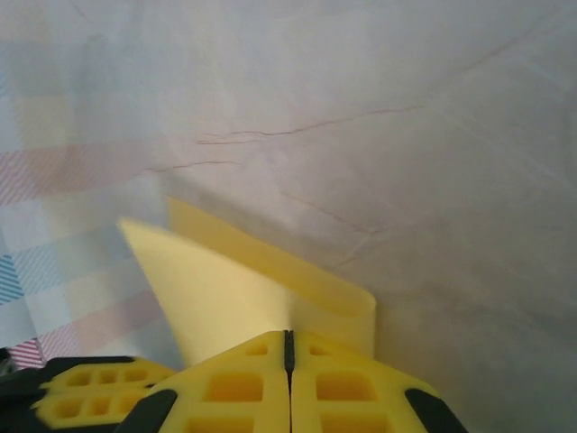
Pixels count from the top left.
Does point (x=451, y=308) or point (x=206, y=317) sit farther from the camera? Tell me briefly. Point (x=206, y=317) is farther.
From the viewpoint of this shot, is point (x=198, y=218) under 6cm away? (Y/N) N
depth of point (x=441, y=130)
Tell me briefly. I'd estimate 6.3cm.
Which has the larger distance to the camera, point (x=393, y=115) or point (x=205, y=149)? Tell me briefly. Point (x=205, y=149) is deeper.
Depth of point (x=115, y=379) from the viewer? Tell me briefly. Roughly 16.8cm from the viewpoint.
